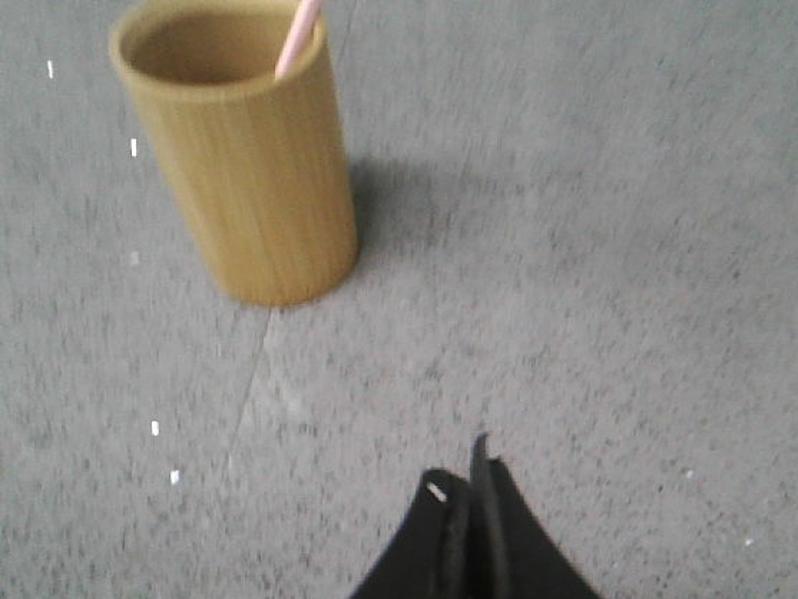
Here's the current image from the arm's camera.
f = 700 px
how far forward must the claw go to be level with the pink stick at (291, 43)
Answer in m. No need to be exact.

~0.20 meters

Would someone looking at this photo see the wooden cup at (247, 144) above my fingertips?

yes

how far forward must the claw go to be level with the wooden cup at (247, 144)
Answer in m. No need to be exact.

~0.18 meters

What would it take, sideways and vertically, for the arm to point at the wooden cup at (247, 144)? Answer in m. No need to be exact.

0.08 meters left; 0.04 meters up

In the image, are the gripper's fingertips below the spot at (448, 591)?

no

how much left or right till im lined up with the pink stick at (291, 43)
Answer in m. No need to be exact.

0.07 meters left

